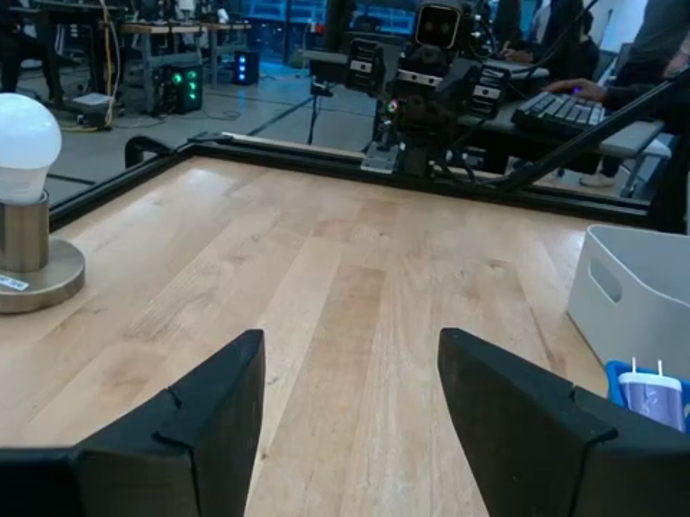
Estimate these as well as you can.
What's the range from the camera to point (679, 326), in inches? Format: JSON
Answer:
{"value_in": 13.2}
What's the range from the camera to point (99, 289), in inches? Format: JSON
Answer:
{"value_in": 15.4}
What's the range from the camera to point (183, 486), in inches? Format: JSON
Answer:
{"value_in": 2.2}
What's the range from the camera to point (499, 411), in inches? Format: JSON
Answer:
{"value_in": 3.2}
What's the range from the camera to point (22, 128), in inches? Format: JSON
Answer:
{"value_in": 12.1}
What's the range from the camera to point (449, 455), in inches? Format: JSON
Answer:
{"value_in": 11.4}
